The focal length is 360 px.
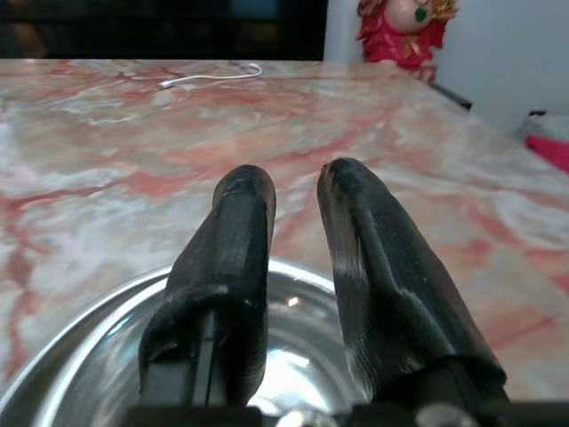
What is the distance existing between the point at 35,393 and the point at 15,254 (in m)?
0.139

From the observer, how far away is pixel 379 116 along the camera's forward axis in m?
0.511

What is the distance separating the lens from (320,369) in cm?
17.3

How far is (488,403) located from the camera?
0.061 metres

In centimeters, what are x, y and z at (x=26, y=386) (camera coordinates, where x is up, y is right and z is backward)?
(-7.1, -10.4, -14.5)

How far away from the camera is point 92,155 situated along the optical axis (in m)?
0.376

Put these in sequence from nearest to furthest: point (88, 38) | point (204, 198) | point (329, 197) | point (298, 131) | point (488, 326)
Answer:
1. point (329, 197)
2. point (488, 326)
3. point (204, 198)
4. point (298, 131)
5. point (88, 38)

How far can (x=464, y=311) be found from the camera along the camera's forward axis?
7.0cm

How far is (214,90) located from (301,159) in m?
0.276

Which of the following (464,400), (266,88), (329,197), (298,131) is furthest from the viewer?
(266,88)

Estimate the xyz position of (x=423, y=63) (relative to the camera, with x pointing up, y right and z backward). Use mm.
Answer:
(480, 458, -1184)

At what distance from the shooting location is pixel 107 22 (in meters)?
0.937

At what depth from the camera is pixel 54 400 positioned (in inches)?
5.67

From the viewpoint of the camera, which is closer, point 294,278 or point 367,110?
point 294,278

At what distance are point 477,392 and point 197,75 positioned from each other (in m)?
0.680

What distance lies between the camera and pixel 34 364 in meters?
0.152

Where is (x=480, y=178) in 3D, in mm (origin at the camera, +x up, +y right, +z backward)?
(32, 202, -371)

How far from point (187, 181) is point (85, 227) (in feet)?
0.310

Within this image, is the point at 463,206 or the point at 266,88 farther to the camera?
the point at 266,88

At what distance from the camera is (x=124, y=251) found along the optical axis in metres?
0.252

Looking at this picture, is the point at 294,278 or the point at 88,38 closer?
the point at 294,278

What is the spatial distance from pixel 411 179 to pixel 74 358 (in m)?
0.312

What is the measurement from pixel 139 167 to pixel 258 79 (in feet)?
1.207
